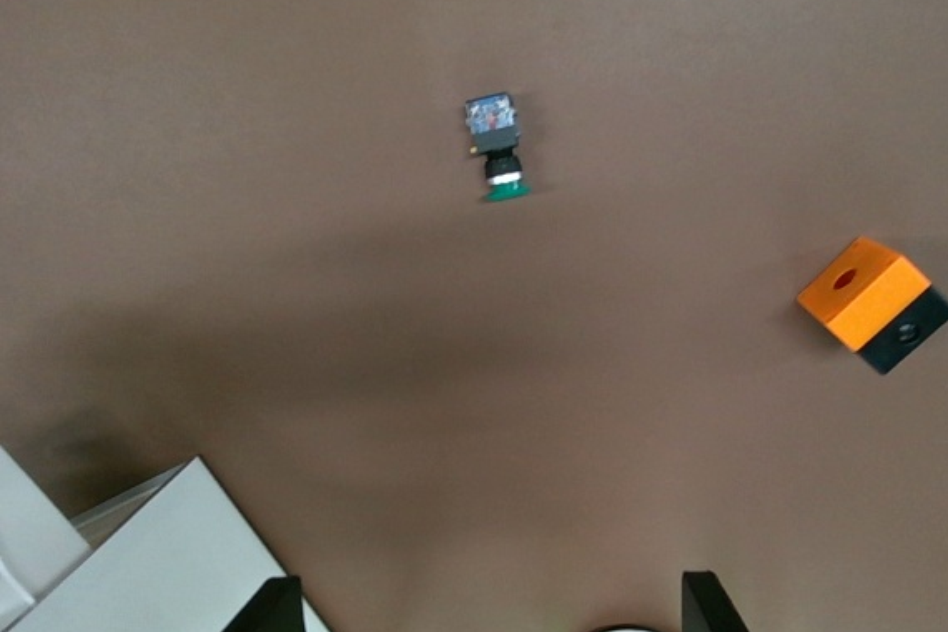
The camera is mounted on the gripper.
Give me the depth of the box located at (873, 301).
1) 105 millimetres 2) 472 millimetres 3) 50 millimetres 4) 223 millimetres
2
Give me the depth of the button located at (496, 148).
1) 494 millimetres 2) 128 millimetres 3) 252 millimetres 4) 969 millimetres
1
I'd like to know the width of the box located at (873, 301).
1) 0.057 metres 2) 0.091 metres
2
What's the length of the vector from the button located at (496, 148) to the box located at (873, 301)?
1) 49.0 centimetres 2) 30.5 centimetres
2
